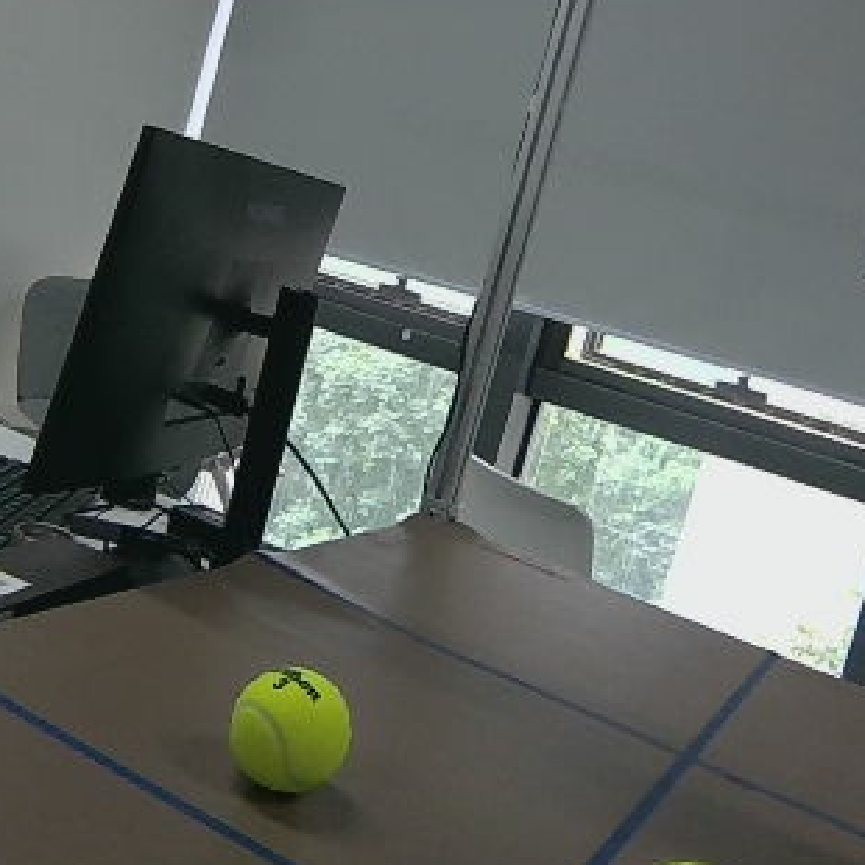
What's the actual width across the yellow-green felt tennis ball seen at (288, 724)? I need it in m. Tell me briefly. It's about 0.067 m across.
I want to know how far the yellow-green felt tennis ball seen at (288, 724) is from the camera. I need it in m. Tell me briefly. Approximately 0.710 m.
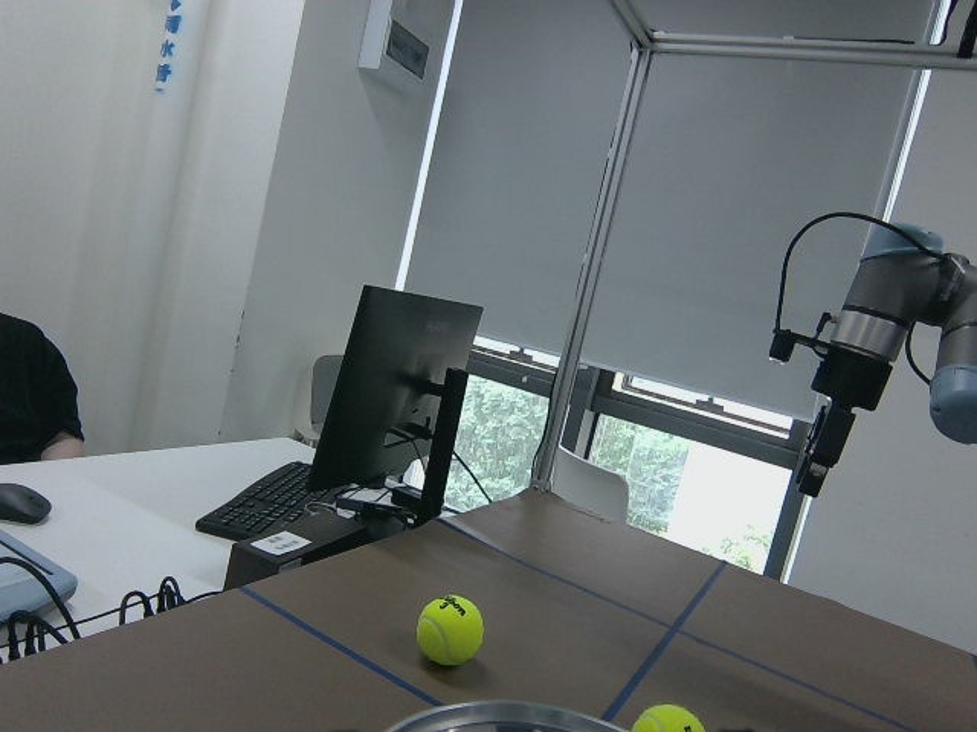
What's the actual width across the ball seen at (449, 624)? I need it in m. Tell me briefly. It's about 0.066 m across.
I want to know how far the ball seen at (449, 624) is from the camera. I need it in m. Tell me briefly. Approximately 0.702 m.
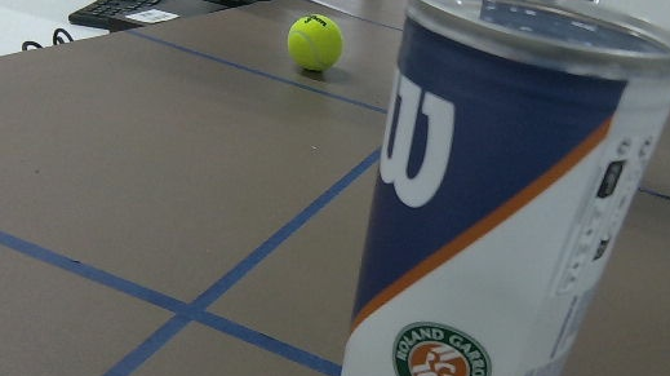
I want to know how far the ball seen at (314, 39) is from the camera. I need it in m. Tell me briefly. Approximately 0.718 m.
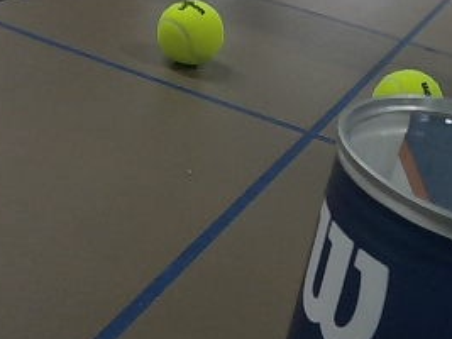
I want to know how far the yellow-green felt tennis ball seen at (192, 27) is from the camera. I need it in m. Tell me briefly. Approximately 0.783 m.
